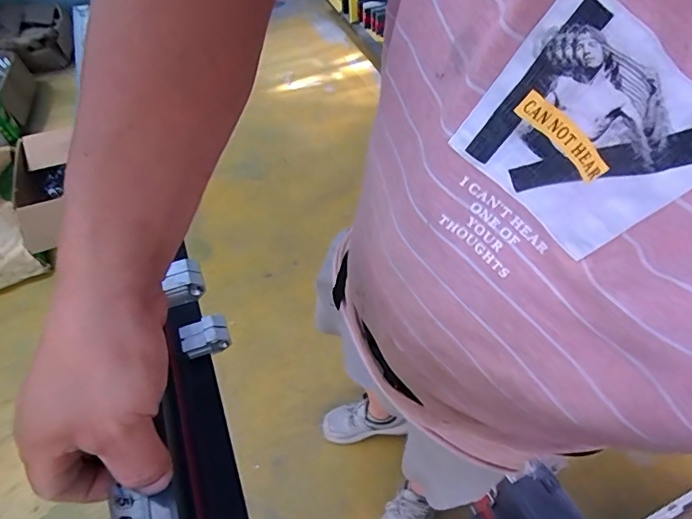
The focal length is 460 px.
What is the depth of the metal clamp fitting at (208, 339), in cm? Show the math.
Edge pixels: (180, 342), (228, 330)
Actual size ≈ 4.6 cm
Apparent size = √((228 - 180)² + (342 - 330)²) = 49 px
Depth = focal length · actual size / apparent size = 460 · 4.6 / 49 = 43.2 cm
